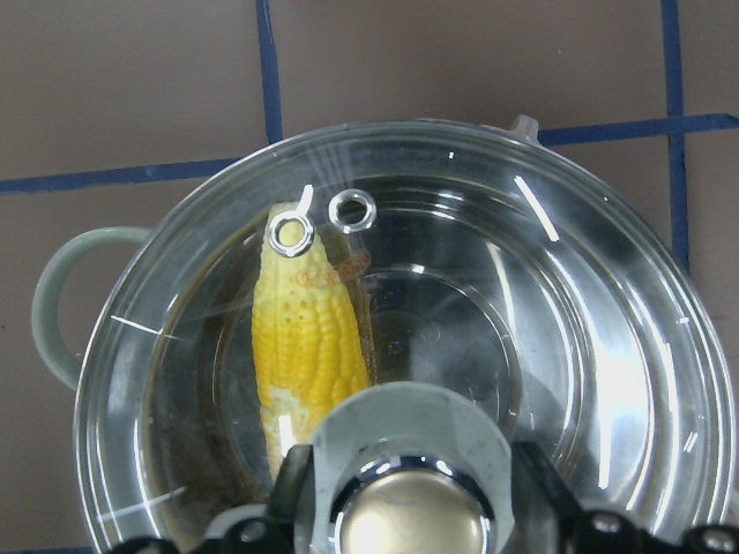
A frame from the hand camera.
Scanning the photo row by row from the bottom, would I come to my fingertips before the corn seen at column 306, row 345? Yes.
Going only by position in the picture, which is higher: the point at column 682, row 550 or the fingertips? The fingertips are higher in the picture.
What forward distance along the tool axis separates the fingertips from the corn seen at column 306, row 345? 4.7 centimetres in the pointing direction.
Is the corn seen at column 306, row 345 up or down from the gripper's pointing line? You'd move up.
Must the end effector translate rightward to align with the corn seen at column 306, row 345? no
